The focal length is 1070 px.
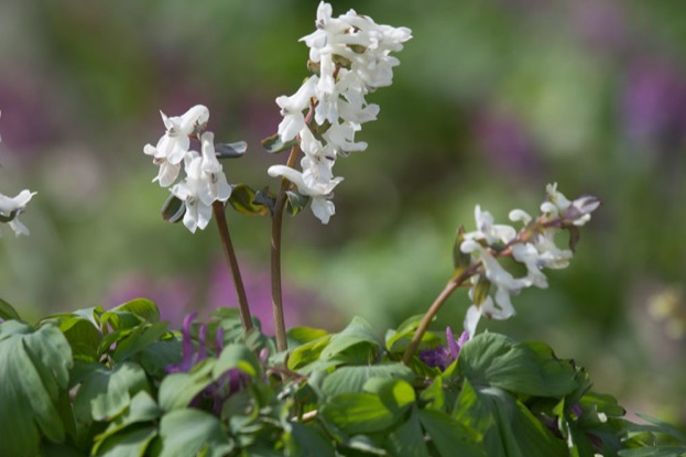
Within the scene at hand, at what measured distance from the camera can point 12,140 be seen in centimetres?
543

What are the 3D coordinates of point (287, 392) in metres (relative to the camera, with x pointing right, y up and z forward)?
(-0.05, -0.16, 1.03)

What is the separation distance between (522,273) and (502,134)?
119 inches

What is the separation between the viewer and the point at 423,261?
3200 millimetres

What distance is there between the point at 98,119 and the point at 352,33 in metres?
5.35

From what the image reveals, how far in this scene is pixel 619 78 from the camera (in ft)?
14.4

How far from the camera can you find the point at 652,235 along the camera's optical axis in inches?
148

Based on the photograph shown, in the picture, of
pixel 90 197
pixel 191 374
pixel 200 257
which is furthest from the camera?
pixel 90 197

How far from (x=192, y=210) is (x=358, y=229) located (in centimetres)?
362

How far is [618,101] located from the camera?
13.6 ft

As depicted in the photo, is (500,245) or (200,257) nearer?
(500,245)

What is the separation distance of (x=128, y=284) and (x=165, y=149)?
1.94m

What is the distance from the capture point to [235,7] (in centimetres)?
623

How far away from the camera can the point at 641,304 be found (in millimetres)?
3404

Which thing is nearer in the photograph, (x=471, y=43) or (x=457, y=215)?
(x=457, y=215)

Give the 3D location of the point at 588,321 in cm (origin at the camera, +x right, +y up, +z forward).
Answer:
(81, -31, 360)

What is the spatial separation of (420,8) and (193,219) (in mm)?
5062

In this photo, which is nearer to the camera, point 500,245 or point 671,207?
point 500,245

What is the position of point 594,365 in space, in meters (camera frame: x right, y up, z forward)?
(0.75, -0.41, 3.23)

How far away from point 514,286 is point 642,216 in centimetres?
295

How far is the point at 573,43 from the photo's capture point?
16.1 feet

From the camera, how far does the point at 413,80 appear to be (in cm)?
515

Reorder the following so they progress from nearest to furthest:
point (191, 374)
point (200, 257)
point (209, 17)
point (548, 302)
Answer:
point (191, 374), point (548, 302), point (200, 257), point (209, 17)
